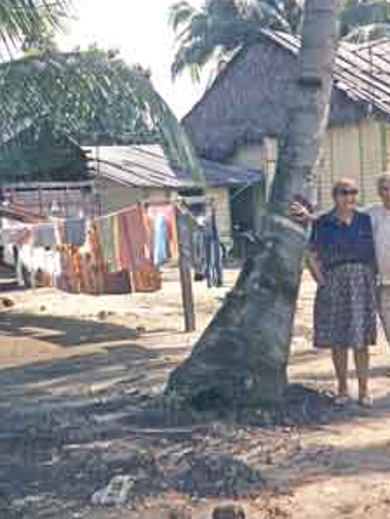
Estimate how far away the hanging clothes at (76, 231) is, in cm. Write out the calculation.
Edges: (74, 217), (74, 245)
True size ~ 34.6 cm
Size in the image = 245 - 217 = 28 px
Focal length ~ 1060 px
Depth = focal length * true size / size in the image = 1060 * 34.6 / 28 = 1309.9 cm
